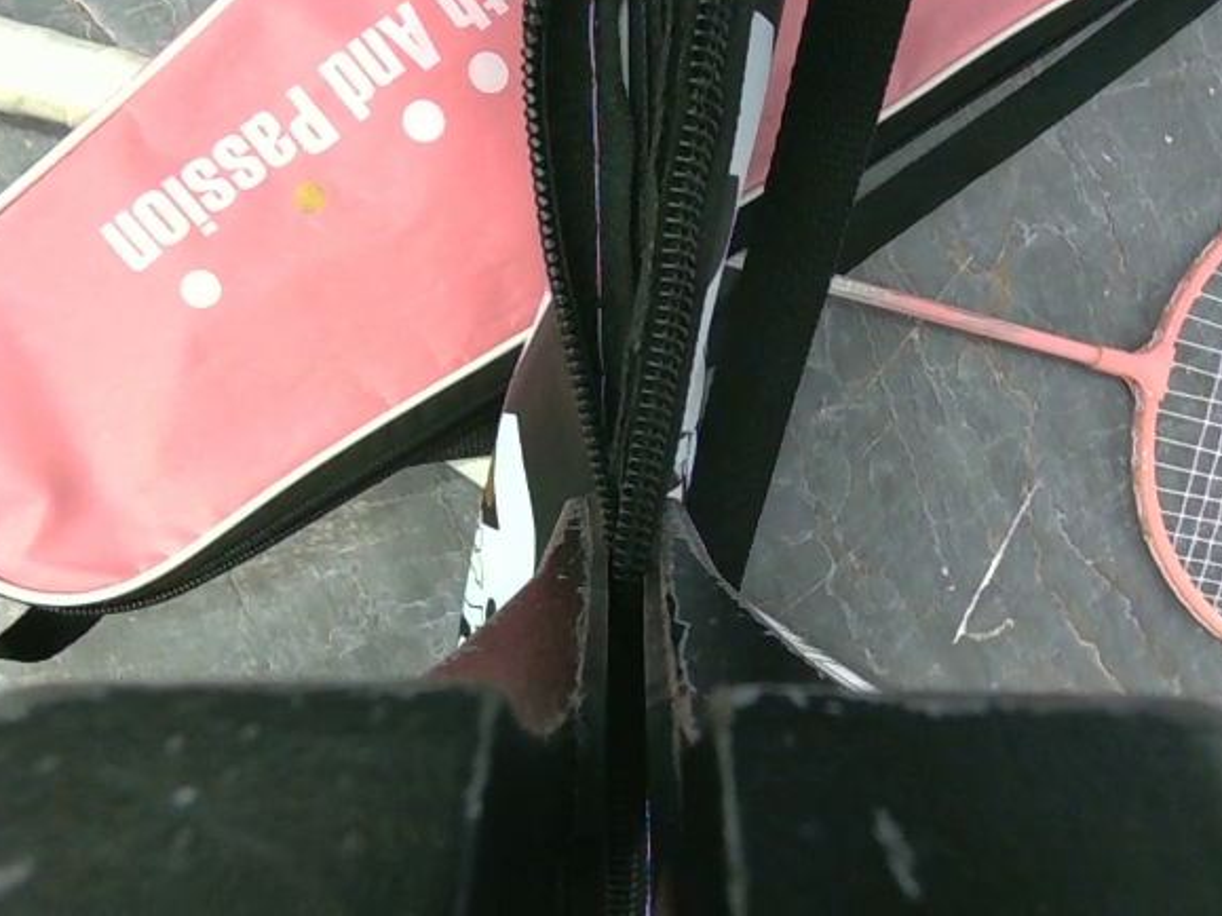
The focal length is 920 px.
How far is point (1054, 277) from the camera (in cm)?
34.0
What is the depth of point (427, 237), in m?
0.26
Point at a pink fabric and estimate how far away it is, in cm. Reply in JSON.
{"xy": [89, 397], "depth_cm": 24.6}
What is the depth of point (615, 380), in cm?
13.0
